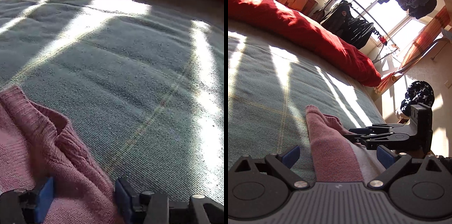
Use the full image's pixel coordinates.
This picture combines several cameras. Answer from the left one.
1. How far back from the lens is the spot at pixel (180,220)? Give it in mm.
94
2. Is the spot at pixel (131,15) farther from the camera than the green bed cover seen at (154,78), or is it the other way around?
spot at pixel (131,15)
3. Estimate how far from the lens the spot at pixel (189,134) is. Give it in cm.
21.1
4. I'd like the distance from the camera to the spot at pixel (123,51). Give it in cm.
30.0
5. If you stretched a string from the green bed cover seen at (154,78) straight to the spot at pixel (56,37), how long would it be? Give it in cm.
16.5
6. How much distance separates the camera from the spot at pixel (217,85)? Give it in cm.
26.2
